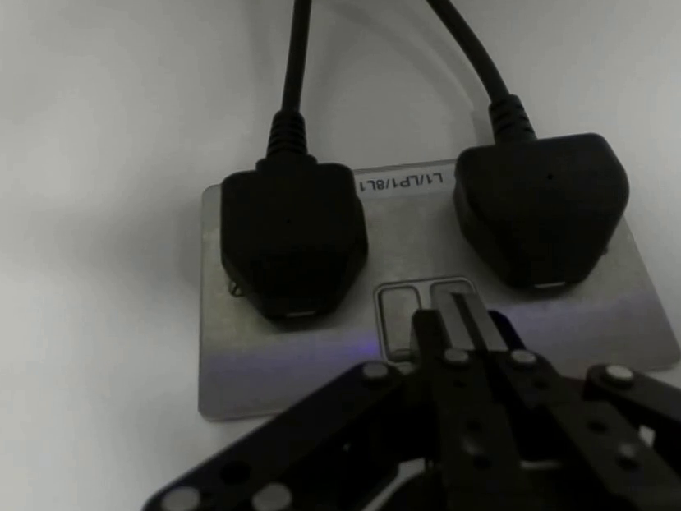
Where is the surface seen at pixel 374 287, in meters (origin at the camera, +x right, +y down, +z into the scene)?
(0.011, 0.011, 0.186)

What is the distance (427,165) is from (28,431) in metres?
0.16

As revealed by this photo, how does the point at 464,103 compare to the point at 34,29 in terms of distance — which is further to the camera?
the point at 34,29

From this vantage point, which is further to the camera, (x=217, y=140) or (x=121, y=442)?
(x=217, y=140)

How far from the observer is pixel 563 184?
170 mm

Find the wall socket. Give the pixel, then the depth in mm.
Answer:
(407, 231), 196 mm

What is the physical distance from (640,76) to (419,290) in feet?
0.44

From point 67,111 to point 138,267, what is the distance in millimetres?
86

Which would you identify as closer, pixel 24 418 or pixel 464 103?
pixel 24 418

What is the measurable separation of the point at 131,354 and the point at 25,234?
6.7 centimetres

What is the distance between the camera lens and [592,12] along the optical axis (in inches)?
9.69

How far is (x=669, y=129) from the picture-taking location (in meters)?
0.21

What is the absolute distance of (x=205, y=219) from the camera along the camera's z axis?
0.20 m

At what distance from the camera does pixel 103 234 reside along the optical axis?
20.5 cm

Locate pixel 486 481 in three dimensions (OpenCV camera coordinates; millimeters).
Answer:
(21, 32, 80)

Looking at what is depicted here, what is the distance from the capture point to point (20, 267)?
0.655 ft

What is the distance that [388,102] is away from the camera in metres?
0.23

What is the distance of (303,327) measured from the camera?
18.0 cm
